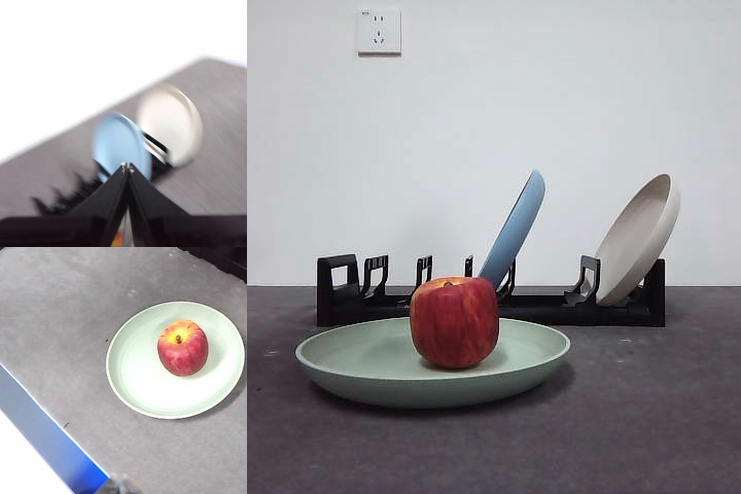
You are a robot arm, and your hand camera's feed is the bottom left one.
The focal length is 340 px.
How broad is the apple located at x=182, y=346, in cm?
7.5cm

How broad is the plate located at x=135, y=369, in cm?
20.3cm

Say which is nearer to the lens: the plate located at x=135, y=369 or the apple located at x=182, y=346.
the apple

